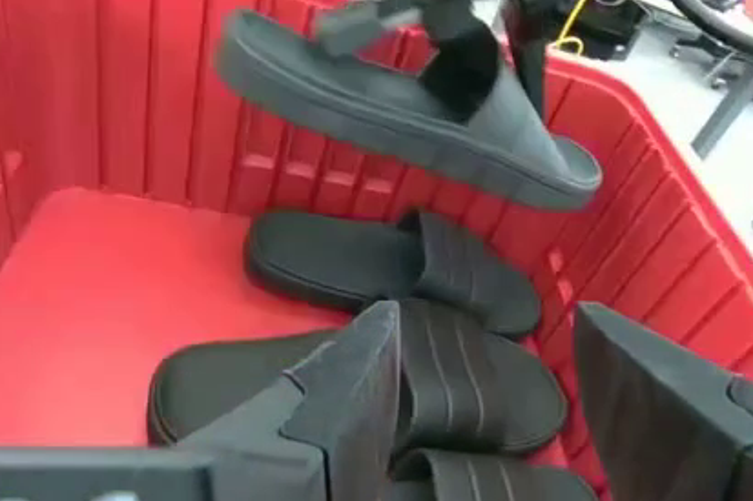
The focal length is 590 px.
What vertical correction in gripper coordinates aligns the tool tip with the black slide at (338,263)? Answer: down 5.0 inches
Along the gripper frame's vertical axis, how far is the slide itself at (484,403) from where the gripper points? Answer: down 6.9 inches
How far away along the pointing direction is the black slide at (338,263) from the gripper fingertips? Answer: 12.1 inches
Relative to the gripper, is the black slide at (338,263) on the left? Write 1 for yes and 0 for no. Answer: 1
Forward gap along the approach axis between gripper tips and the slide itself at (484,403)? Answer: 8.1 inches
